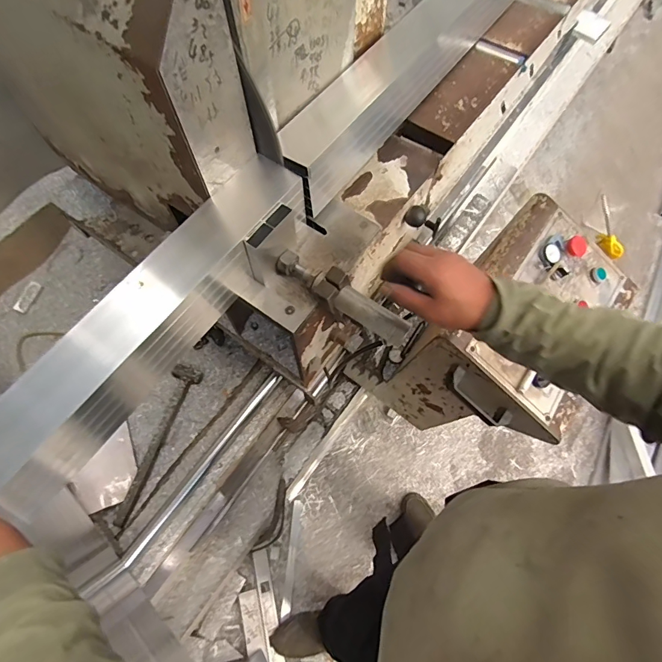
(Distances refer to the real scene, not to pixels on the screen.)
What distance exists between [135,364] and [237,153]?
2.984 ft

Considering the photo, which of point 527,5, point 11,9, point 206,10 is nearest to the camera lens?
point 206,10

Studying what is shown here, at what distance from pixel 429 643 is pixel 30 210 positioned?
174.6 centimetres

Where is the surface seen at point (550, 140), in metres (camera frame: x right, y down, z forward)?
(1.021, -0.886, 1.908)

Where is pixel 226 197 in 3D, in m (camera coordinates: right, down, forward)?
(-0.147, -0.187, 0.575)

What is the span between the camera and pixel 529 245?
2.439 feet

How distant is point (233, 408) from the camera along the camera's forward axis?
93.8cm

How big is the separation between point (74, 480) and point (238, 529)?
43.2 cm

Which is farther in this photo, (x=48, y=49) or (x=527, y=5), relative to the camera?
(x=527, y=5)

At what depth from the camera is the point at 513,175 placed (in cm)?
159.7

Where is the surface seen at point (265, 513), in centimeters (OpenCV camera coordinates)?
(-17.9, 49.5, 111.4)

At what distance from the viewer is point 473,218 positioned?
1230mm

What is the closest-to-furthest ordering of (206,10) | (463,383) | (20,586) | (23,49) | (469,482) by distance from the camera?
(20,586)
(206,10)
(23,49)
(463,383)
(469,482)

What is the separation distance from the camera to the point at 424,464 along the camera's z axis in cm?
136.5

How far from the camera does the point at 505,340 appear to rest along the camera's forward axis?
1.431 feet

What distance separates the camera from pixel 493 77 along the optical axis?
80.2cm

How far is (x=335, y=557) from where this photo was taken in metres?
1.263

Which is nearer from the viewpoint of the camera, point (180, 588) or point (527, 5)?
point (527, 5)

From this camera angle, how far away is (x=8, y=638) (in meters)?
0.292

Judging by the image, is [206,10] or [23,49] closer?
[206,10]

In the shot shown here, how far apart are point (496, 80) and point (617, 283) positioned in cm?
46.0

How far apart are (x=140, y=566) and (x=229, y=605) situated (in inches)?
19.38

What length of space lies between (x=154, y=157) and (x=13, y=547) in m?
0.475
